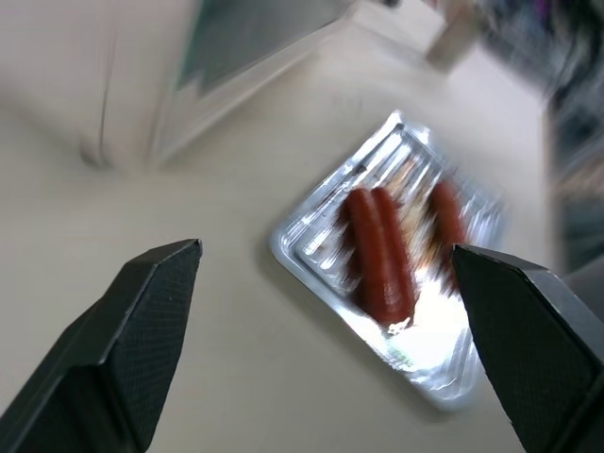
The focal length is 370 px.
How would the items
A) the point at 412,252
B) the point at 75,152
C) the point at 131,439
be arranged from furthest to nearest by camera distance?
the point at 412,252 > the point at 75,152 > the point at 131,439

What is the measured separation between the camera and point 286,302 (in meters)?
0.189

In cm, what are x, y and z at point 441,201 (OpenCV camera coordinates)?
(10.8, -2.1, 28.6)

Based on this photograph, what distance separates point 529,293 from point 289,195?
0.556 ft

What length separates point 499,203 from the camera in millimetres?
332

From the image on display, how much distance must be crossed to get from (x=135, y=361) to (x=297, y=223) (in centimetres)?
16.1

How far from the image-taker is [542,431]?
64 mm

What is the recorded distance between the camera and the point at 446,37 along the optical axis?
49.2cm

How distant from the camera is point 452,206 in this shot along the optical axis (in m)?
0.286

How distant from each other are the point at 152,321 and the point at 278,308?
0.120 meters

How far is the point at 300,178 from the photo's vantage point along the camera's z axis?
0.784 ft

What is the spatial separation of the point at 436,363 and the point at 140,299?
18.6 cm

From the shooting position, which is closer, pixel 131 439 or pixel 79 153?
pixel 131 439

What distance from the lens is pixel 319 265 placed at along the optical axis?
0.687 feet

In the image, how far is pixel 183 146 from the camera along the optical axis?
0.687 feet

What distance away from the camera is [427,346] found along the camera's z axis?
210 millimetres

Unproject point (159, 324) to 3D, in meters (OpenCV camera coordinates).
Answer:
(-0.028, 0.019, 0.072)

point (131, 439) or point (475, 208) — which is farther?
point (475, 208)

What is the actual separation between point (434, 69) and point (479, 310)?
432 millimetres

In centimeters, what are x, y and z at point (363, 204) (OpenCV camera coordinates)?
(4.0, -1.5, 24.0)

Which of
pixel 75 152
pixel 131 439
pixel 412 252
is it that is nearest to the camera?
pixel 131 439

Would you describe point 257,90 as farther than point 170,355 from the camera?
Yes
